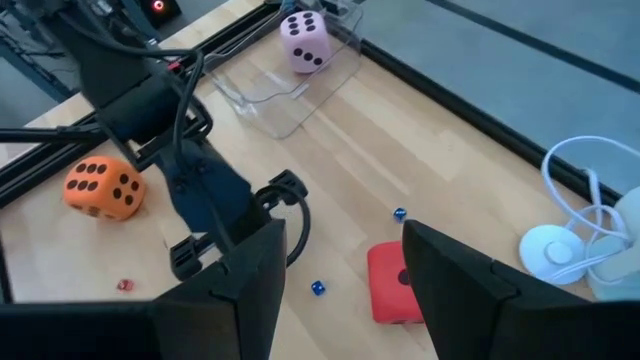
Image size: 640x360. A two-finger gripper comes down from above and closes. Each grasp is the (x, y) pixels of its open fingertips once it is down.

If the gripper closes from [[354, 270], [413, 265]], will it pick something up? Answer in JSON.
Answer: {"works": true}

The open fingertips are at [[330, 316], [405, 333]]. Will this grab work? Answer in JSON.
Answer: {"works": false, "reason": "slips"}

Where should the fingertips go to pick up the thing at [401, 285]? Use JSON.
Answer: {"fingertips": [[360, 288], [412, 282]]}

